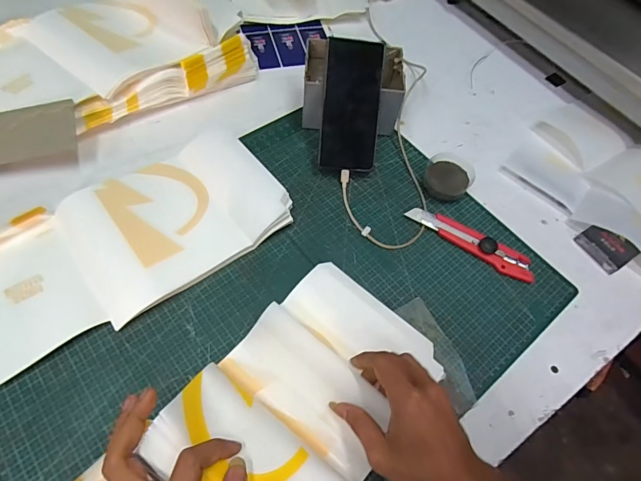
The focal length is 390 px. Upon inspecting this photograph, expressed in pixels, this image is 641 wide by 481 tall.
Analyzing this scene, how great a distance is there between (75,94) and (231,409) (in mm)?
452

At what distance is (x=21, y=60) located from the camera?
0.54 metres

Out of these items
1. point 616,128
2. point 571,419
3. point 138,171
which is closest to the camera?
point 138,171

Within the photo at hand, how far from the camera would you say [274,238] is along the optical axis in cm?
48.5

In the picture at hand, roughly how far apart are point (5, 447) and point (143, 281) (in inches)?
7.27

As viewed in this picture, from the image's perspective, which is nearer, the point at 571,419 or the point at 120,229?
the point at 120,229

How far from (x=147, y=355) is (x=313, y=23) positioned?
0.65m

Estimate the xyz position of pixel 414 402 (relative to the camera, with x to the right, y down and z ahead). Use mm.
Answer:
(73, 127, 307)

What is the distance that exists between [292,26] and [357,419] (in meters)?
0.67

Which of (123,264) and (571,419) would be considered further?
(571,419)

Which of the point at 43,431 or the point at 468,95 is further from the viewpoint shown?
the point at 468,95

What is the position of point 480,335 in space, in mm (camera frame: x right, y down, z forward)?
(182, 108, 445)

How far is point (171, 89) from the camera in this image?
566 mm

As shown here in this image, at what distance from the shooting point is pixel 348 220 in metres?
0.51

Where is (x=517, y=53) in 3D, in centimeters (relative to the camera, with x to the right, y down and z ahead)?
(37.2, -35.4, 74.2)

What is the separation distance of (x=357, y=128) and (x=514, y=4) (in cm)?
43.0

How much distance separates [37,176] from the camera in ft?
1.65

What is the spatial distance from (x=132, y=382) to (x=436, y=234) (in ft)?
1.27

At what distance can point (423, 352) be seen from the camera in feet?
1.36

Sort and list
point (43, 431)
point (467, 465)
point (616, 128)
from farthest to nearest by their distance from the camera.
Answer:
point (616, 128)
point (43, 431)
point (467, 465)

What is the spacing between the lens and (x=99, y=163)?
0.52 metres

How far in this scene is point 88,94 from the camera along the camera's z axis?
20.21 inches

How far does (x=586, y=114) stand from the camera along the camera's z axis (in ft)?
2.16
